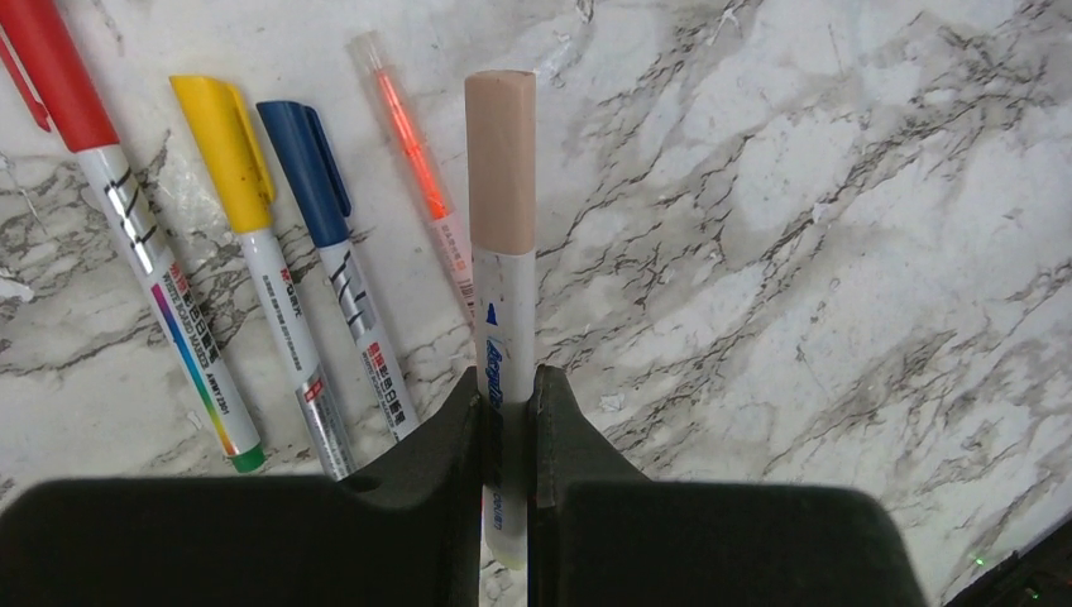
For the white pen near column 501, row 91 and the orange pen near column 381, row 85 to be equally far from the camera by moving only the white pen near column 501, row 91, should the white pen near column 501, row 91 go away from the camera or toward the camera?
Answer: away from the camera
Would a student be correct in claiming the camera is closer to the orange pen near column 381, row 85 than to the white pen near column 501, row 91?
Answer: no
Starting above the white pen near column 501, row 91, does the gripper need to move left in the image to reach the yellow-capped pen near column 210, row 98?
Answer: yes
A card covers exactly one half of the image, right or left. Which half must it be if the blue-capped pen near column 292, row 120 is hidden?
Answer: left
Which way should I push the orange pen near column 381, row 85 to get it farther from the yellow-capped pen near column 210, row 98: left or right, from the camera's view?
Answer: right
